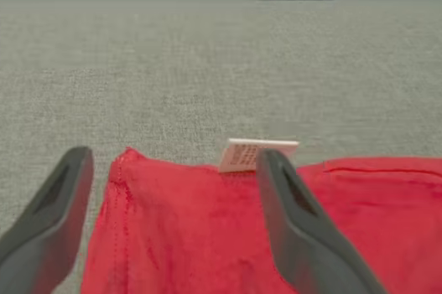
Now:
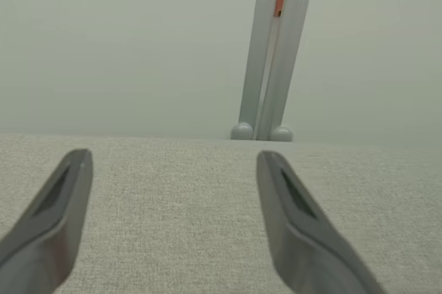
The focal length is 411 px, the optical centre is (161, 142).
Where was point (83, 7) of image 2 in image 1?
out of view
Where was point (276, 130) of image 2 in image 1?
out of view
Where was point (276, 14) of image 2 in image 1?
out of view
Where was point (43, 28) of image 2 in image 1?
out of view
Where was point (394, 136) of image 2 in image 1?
out of view
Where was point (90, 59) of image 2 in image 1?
out of view
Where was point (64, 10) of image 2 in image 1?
out of view
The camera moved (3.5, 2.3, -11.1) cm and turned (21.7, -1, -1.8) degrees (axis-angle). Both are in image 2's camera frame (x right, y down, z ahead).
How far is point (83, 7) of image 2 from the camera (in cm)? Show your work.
In image 1: out of view, so can't triangulate
Depth ≈ 64.0 cm
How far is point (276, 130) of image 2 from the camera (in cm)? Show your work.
In image 1: out of view, so can't triangulate
Depth ≈ 74.5 cm
